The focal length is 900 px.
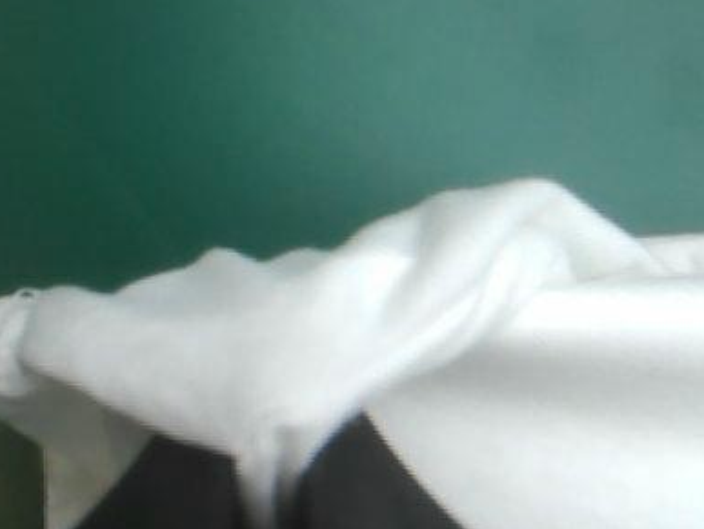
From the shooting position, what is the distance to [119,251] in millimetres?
160

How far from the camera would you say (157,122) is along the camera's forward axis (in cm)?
15.9

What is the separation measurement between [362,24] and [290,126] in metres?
0.023

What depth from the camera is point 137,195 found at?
16.0cm

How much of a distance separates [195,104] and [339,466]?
9.0cm

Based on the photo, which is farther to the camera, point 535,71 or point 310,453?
point 535,71

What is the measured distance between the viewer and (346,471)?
0.087 metres

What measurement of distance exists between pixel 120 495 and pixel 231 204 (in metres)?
0.085

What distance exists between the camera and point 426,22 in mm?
162

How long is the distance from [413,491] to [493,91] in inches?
3.75

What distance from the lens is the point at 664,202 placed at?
0.165 meters

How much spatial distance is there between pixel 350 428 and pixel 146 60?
9.1cm

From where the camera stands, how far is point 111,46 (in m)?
0.158

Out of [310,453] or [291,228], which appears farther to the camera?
[291,228]

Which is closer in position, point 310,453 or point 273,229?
point 310,453

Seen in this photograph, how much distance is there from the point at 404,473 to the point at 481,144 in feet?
0.283

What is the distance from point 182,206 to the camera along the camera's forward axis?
6.30 inches

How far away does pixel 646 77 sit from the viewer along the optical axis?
0.165 meters

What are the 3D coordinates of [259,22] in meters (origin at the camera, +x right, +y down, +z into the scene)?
(-0.017, -0.044, 0.161)

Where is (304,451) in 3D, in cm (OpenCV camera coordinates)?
(-0.5, 1.8, 9.1)

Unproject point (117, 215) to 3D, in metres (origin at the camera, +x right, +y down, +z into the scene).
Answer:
(-0.042, -0.009, 0.160)
